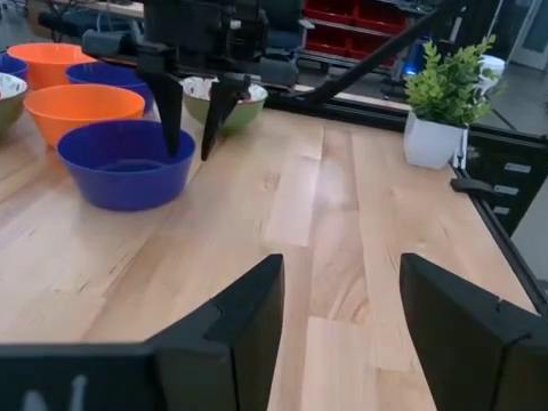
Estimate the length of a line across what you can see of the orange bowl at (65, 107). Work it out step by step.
Physical size: about 12.1 cm
Opposite edges: (34, 122), (129, 91)
Size in pixels = sqrt((129 - 34)^2 + (122 - 91)^2) = 100 px
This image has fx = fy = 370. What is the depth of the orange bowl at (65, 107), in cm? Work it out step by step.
Depth = focal length * physical size / size in pixels = 370 * 12.1 / 100 = 44.8 cm
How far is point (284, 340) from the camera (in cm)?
25.3
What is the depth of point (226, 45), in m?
0.326
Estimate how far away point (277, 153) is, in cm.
50.1
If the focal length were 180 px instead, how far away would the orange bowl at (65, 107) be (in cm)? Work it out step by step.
Depth = focal length * physical size / size in pixels = 180 * 12.1 / 100 = 21.8 cm
